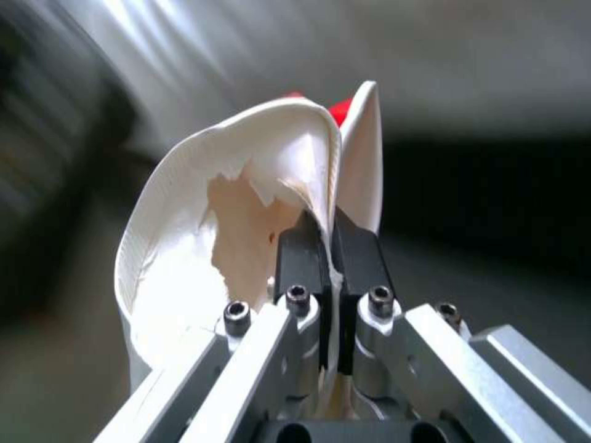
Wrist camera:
Measured from the camera, pixel x=331, y=223 is 11.8 centimetres away.
